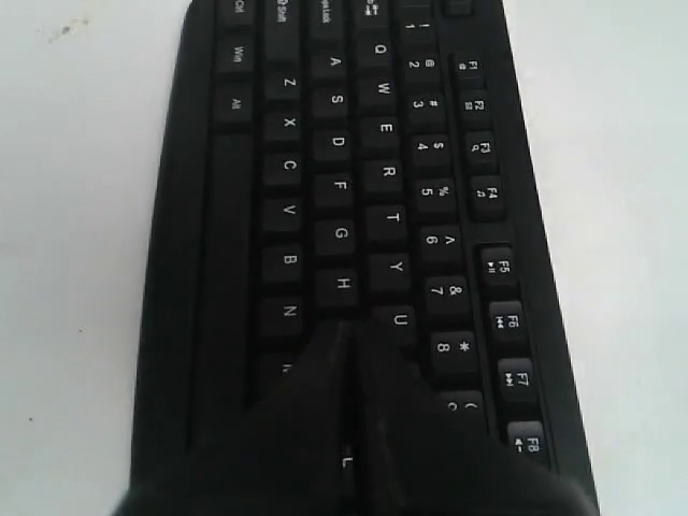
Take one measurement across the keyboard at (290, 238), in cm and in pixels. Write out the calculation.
Physical span ~ 14.5 cm
Edges: (152, 234), (546, 248)
Apparent span = sqrt((546 - 152)**2 + (248 - 234)**2) = 394 px
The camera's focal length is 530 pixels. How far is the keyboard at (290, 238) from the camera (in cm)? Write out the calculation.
Distance from the camera = focal length * physical span / apparent span = 530 * 14.5 / 394 = 19.5 cm
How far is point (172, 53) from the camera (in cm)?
24.5
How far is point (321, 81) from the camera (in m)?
0.217
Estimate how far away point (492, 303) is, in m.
0.181
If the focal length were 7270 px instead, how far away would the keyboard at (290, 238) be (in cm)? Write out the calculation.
Distance from the camera = focal length * physical span / apparent span = 7270 * 14.5 / 394 = 267.6 cm
